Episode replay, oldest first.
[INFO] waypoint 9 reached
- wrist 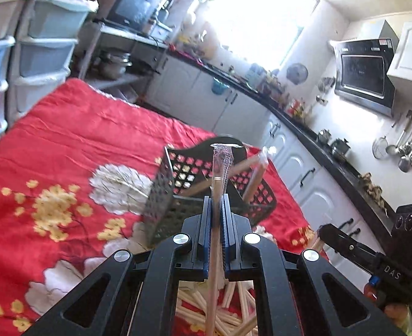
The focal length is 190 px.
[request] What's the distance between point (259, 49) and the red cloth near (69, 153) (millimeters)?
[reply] 2522 millimeters
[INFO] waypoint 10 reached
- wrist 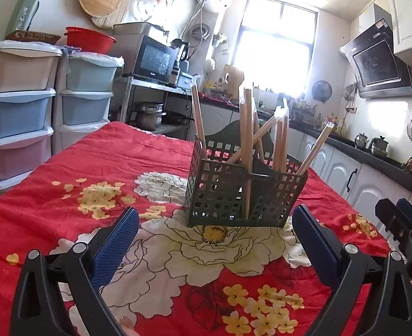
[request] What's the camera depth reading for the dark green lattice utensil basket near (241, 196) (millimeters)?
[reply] 259 millimeters
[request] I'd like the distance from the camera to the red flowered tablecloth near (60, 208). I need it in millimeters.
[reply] 202 millimeters
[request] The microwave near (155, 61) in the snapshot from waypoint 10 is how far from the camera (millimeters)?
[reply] 1025 millimeters
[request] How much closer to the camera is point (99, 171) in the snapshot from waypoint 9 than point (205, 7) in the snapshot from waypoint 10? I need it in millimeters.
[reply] 1369 millimeters
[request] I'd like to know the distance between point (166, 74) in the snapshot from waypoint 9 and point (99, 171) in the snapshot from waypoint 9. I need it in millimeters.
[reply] 1765 millimeters
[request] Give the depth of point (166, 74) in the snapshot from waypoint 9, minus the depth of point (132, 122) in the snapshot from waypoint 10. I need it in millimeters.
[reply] 416 millimeters
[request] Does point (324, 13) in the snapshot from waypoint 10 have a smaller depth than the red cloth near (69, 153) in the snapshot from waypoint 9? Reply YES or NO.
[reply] NO
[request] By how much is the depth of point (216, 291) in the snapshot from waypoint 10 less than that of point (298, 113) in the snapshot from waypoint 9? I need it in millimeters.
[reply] 1797 millimeters
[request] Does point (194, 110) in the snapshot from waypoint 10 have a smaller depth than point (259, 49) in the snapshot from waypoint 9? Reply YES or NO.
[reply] YES
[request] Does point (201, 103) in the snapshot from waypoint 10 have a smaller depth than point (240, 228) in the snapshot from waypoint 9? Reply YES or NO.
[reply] NO
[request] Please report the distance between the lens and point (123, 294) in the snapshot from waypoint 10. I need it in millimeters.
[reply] 133 millimeters
